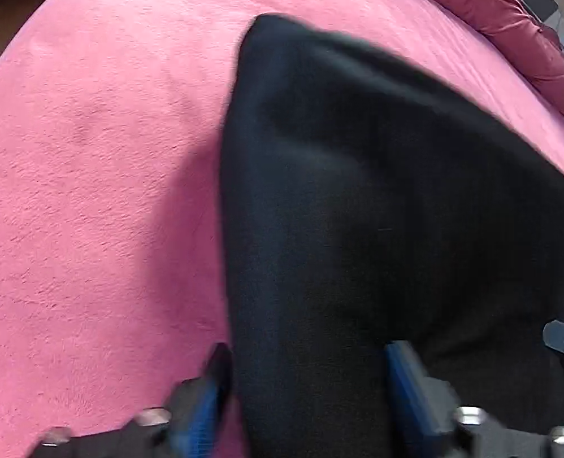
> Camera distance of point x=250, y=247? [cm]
9.4 cm
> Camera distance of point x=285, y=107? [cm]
11.8 cm
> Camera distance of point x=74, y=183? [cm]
13.2 cm
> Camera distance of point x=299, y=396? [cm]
8.2 cm
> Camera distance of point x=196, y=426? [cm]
7.2 cm
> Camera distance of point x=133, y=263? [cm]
12.7 cm
